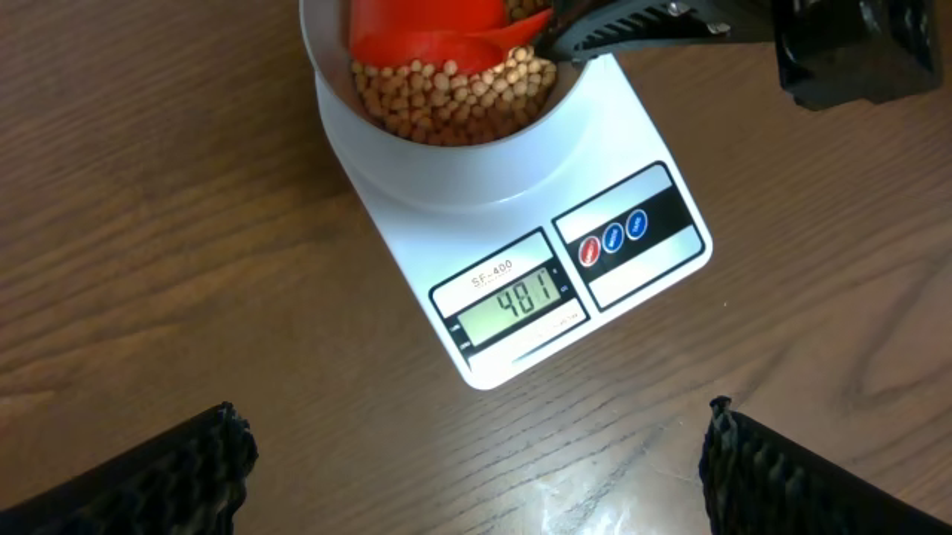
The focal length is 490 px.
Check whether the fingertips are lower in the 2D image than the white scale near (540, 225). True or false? True.
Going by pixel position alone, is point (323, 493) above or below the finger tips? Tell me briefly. Point (323, 493) appears below the finger tips in the shot.
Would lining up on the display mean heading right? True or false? True.
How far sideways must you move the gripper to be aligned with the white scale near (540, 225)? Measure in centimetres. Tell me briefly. Should be 3.2 cm to the right.
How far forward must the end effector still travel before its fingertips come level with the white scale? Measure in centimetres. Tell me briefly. About 16.2 cm, forward only.
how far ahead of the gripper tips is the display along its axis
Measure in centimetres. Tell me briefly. 14.8 cm ahead.
